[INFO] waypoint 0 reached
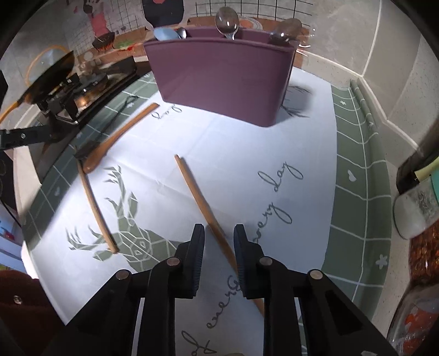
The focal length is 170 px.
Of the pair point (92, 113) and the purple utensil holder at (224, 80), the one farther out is point (92, 113).
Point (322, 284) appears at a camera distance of 5.5 cm.
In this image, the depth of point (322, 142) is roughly 18.2 cm.
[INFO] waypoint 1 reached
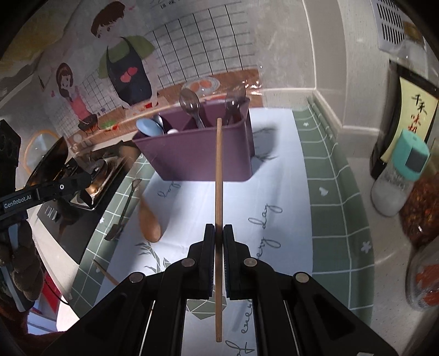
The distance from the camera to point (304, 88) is 34.4 cm.
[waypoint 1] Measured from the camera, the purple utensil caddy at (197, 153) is 23.9 cm away.
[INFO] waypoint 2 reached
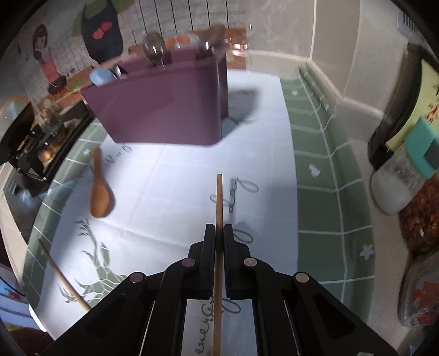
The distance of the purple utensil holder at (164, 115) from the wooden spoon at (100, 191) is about 12.2 cm.
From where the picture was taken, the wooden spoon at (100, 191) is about 17.4 cm away.
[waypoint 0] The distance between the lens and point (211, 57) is 13.8 cm.
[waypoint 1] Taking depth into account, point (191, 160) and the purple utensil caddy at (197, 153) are 2.1 cm apart.
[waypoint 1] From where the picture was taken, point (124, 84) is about 43.4 cm away.
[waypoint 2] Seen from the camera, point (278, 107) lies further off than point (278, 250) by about 10.8 cm.
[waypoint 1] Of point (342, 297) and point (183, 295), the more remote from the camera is point (342, 297).
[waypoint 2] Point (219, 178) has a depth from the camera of 16.2 cm.
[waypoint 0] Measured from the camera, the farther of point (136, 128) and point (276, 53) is point (136, 128).
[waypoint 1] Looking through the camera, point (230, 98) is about 22.5 cm away.
